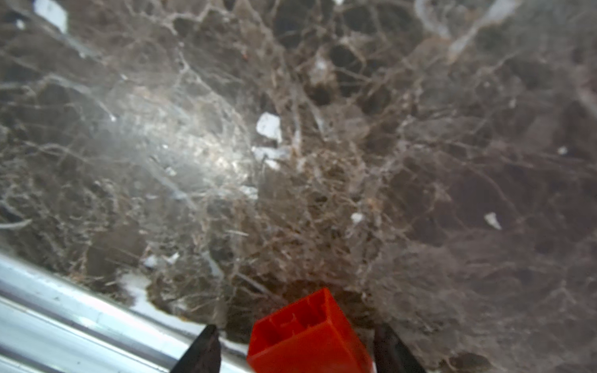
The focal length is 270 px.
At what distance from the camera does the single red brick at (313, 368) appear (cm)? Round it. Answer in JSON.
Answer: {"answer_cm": 9}
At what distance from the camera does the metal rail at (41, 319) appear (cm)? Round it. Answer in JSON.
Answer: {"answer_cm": 10}
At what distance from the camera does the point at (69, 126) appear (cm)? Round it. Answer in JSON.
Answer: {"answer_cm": 8}
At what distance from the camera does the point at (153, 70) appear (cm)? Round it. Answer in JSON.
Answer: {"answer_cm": 7}
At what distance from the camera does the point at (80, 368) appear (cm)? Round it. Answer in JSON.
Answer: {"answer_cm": 11}
